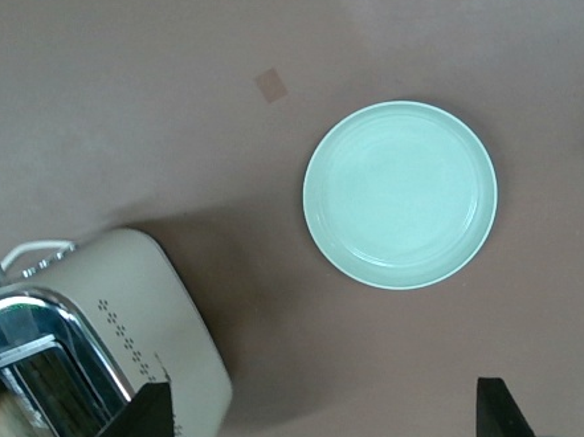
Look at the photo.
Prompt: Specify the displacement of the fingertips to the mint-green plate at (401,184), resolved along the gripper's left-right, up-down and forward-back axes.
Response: 5.3 centimeters right, 4.3 centimeters up and 38.0 centimeters forward

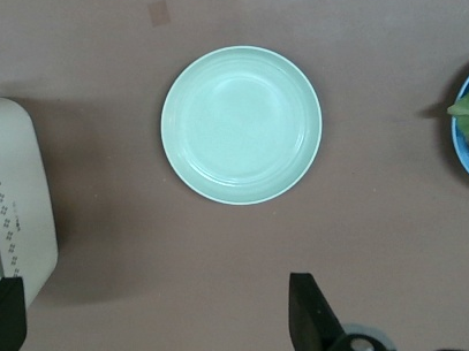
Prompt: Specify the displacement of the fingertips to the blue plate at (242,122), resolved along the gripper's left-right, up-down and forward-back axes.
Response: 7.9 centimeters right, 1.9 centimeters up and 40.6 centimeters forward

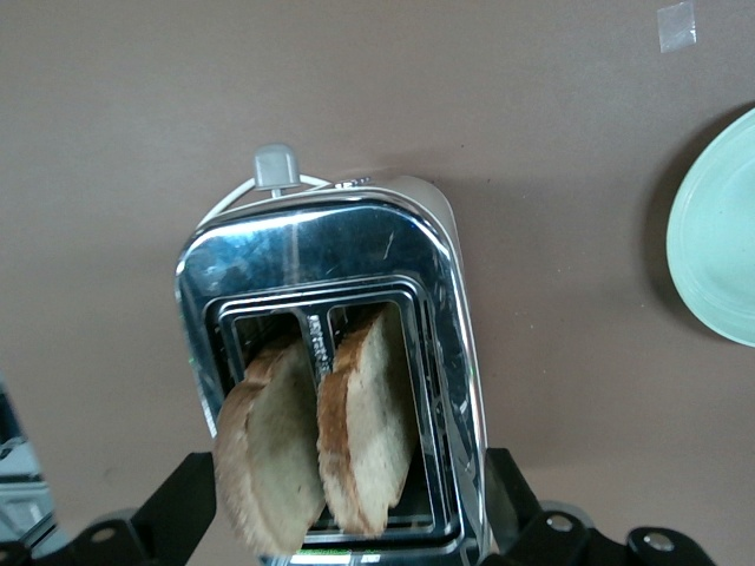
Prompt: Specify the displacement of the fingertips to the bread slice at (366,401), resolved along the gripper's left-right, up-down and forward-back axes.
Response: 0.3 centimeters right, 0.2 centimeters up and 5.8 centimeters forward

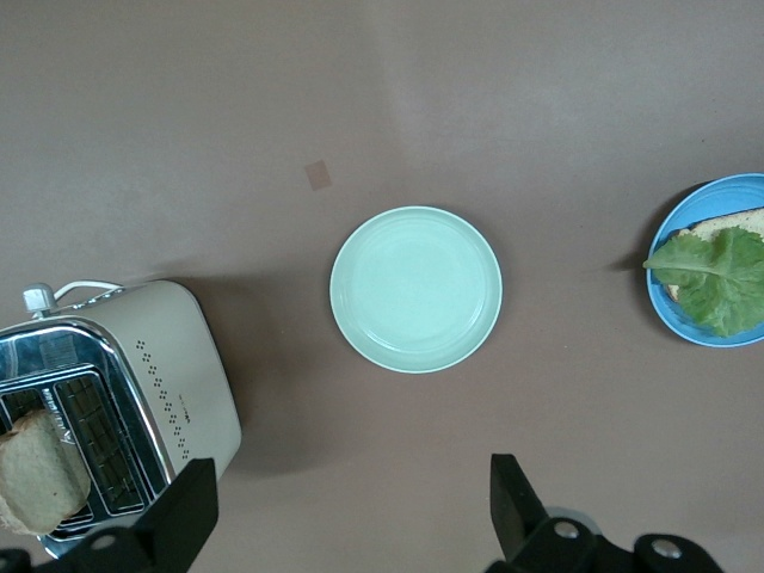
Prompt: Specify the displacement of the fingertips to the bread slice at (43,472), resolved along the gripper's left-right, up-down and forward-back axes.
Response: 29.8 centimeters left, 12.2 centimeters down and 23.8 centimeters forward

